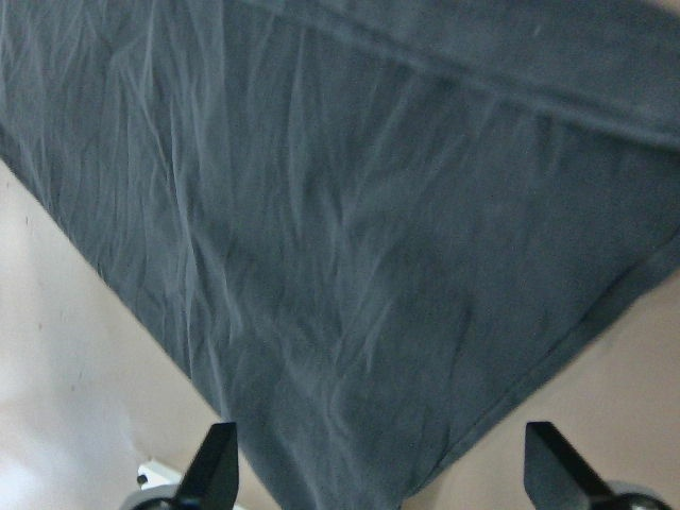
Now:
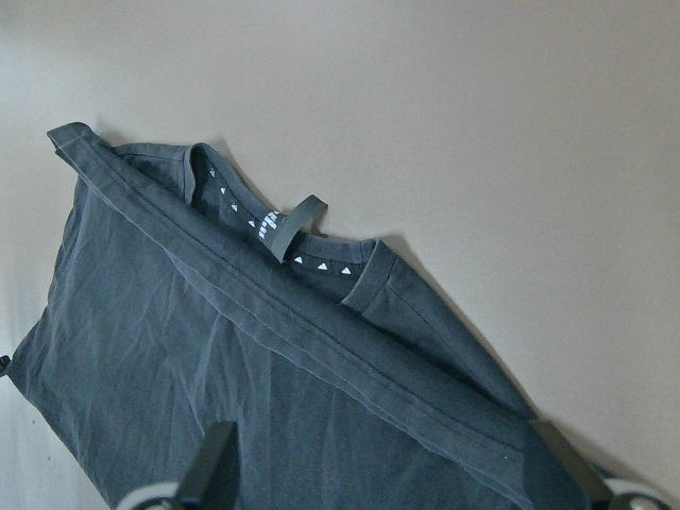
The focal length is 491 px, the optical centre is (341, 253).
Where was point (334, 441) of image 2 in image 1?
[301, 99]
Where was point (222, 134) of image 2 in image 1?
out of view
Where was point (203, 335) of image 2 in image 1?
[147, 7]
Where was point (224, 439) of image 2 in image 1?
on the gripper
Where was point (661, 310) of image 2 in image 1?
out of view
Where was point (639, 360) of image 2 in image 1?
out of view
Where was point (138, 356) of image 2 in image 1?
[83, 61]
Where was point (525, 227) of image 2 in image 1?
out of view
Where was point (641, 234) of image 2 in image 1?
out of view
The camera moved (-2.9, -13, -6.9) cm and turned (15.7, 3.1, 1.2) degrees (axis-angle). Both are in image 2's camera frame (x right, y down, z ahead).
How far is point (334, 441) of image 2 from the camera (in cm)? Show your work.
Match in image 1: (301, 99)
Lens distortion: small
Without the rotation = (301, 99) rotated by (-15.7, -3.1, -1.2) degrees = (275, 239)
Shift in y = 239 - 441 = -202 px
Pixels from centre = 239 - 253 = -14 px
Depth = (focal length * move down - pixels from centre * move ahead) / shift = (491 * (-13) - (-14) * (-6.9)) / (-202) = (-6383 - 96.6) / (-202) = -6479.6 / (-202) = 32.1 cm
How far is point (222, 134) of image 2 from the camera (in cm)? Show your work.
Match in image 1: out of view, so can't triangulate
Estimated depth: about 41.2 cm
